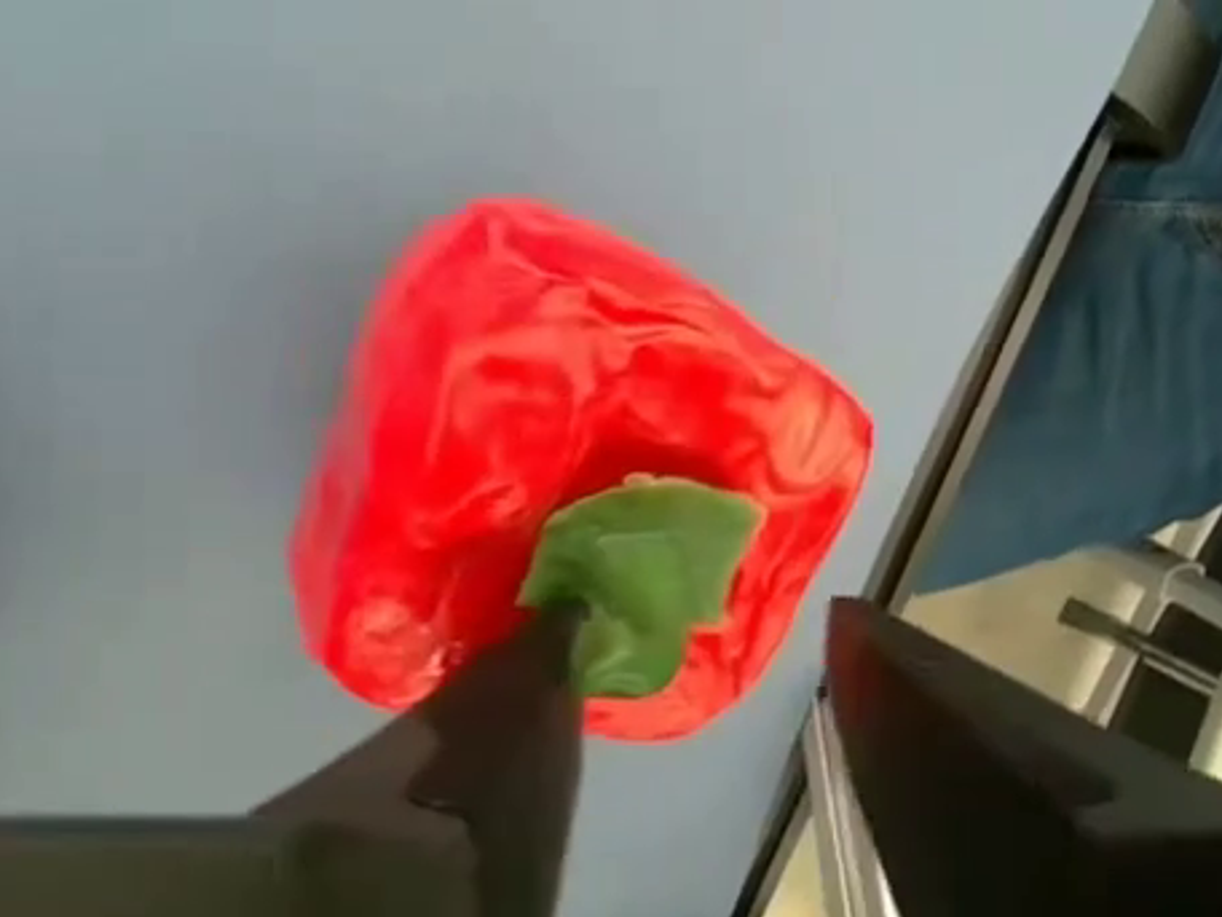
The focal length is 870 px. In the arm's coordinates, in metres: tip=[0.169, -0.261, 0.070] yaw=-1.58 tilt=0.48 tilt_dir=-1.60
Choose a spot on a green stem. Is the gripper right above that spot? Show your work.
Green stem: at (639, 569)
Going straight down, the gripper lands at: (703, 643)
Gap right in the picture ≈ -0.010 m
Gap up in the picture ≈ 0.014 m
Picture right, in the arm's axes = (cos(yaw), sin(yaw)) = (cos(-1.58), sin(-1.58)) = (-0.009, -1.000)
Picture up, in the arm's axes = (-sin(yaw), cos(yaw)) = (1.000, -0.009)
Move = gap right × picture right + gap up × picture up = -0.010 × (-0.009, -1.000) + 0.014 × (1.000, -0.009) = (0.014, 0.010) m
New position = tip + move = (0.169, -0.261) + (0.014, 0.010) = (0.183, -0.251) m
Length of the move = √(0.014² + 0.010²) = 0.017 m
Lined up (within 0.02 m)? 0.017 < 0.02, so yes
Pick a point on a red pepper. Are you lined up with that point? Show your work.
Red pepper: at (561, 459)
Going straight down, the gripper lands at: (703, 643)
Gap right in the picture ≈ -0.016 m
Gap up in the picture ≈ 0.026 m
Picture right, in the arm's axes = (cos(yaw), sin(yaw)) = (cos(-1.58), sin(-1.58)) = (-0.009, -1.000)
Picture up, in the arm's axes = (-sin(yaw), cos(yaw)) = (1.000, -0.009)
Move = gap right × picture right + gap up × picture up = -0.016 × (-0.009, -1.000) + 0.026 × (1.000, -0.009) = (0.026, 0.016) m
New position = tip + move = (0.169, -0.261) + (0.026, 0.016) = (0.195, -0.245) m
Length of the move = √(0.026² + 0.016²) = 0.031 m
Lined up (within 0.02 m)? 0.031 ≥ 0.02, so no
